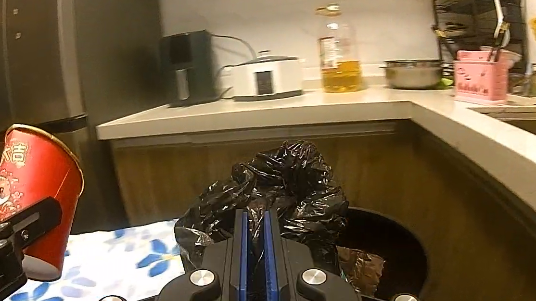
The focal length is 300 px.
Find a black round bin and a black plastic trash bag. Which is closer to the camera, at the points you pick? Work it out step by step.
Black round bin: at (373, 233), depth ≈ 34.2 cm
Black plastic trash bag: at (290, 179), depth ≈ 16.0 cm
Depths: 16.0 < 34.2
Answer: black plastic trash bag
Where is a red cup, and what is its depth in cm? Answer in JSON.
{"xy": [39, 168], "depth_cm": 14.7}
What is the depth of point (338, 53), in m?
1.030
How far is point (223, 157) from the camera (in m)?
0.868
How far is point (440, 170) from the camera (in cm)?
56.3
